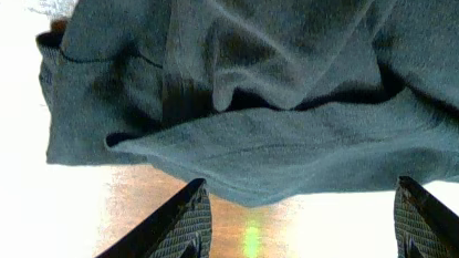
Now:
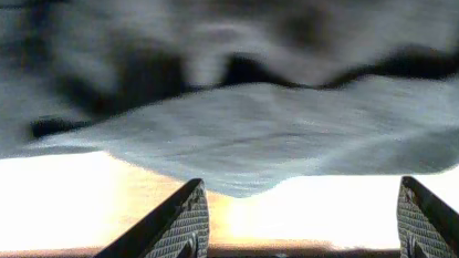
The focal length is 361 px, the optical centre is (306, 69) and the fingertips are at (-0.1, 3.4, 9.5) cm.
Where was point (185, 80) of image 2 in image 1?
[210, 106]
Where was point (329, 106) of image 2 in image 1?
[304, 124]
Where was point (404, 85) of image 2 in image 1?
[355, 108]
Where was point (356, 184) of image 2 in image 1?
[348, 205]
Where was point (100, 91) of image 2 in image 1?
[151, 118]
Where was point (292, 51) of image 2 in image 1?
[277, 87]
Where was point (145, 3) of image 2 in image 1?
[185, 58]
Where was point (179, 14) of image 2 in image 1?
[208, 64]
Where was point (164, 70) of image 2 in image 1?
[196, 103]
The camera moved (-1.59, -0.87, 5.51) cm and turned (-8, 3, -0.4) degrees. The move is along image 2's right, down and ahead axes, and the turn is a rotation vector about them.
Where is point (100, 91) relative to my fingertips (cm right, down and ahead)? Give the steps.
Match in image 1: (151, 118)
Lens distortion: small
Without the rotation = (151, 118) rotated by (8, -3, 0.4) degrees = (129, 67)
Shift in x = 129 - 100 = 29 px
Pixels from centre = 129 - 306 = -177 px
Depth = (focal length × move right - pixels from centre × move ahead) / shift = (361 × (-1.59) - (-177) × 5.51) / 29 = (-573.99 - (-975.27)) / 29 = 401.28 / 29 = 13.8 cm
Right of the camera = (x - centre x) × depth / focal length = (100 - 306) × 13.8 / 361 = -7.9 cm
Down from the camera = (y - centre y) × depth / focal length = (91 - 69) × 13.8 / 361 = 0.8 cm
From the fingertips = (right, down, depth) - fingertips = (-7.9, 0.8, 13.8) - (-0.1, 3.4, 9.5) = (-7.8, -2.6, 4.3) cm
If I closed now, would that point be between the fingertips? no
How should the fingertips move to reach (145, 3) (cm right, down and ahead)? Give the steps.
Match in image 1: (185, 58)
Lens distortion: small
Without the rotation = (185, 58) rotated by (8, -3, 0.4) degrees = (162, 5)
Shift in x = 162 - 145 = 17 px
Pixels from centre = 162 - 306 = -144 px
Depth = (focal length × move right - pixels from centre × move ahead) / shift = (361 × (-1.59) - (-144) × 5.51) / 17 = (-573.99 - (-793.44)) / 17 = 219.45 / 17 = 12.9 cm
Right of the camera = (x - centre x) × depth / focal length = (145 - 306) × 12.9 / 361 = -5.8 cm
Down from the camera = (y - centre y) × depth / focal length = (3 - 69) × 12.9 / 361 = -2.4 cm
From the fingertips = (right, down, depth) - fingertips = (-5.8, -2.4, 12.9) - (-0.1, 3.4, 9.5) = (-5.7, -5.8, 3.4) cm
If I closed now, would that point be between the fingertips? no
